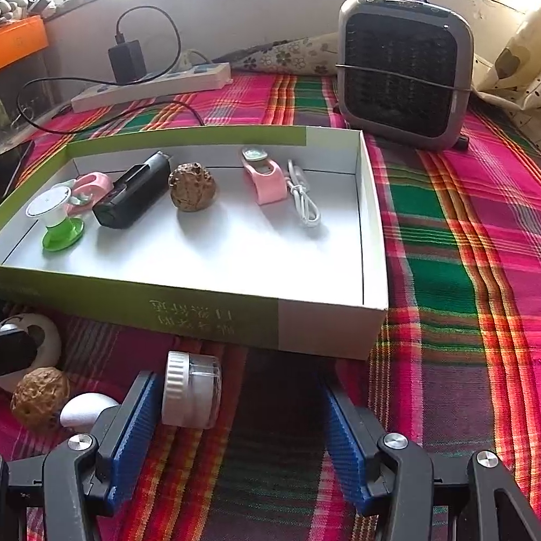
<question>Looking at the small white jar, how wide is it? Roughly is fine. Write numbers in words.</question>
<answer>Two centimetres</answer>
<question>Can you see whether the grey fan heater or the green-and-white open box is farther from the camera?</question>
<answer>The grey fan heater</answer>
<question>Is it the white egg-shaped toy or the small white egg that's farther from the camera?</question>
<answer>The white egg-shaped toy</answer>
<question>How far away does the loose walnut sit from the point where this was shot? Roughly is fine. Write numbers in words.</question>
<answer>Eleven centimetres</answer>
